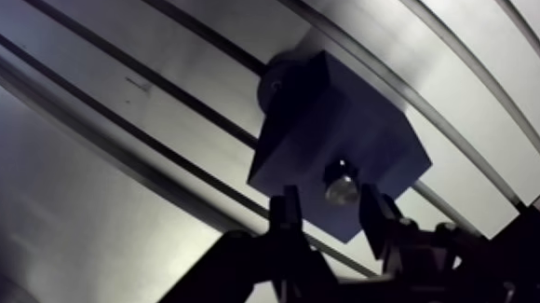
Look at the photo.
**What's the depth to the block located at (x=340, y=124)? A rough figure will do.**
18 centimeters.

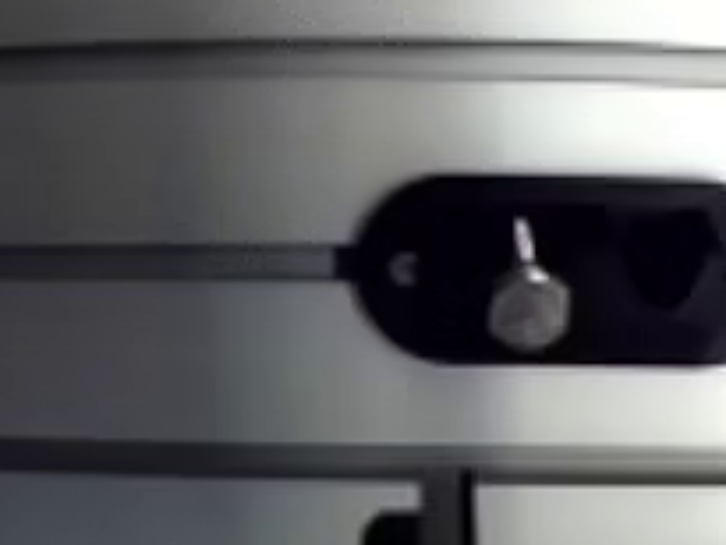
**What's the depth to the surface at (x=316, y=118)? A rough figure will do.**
33 centimeters.

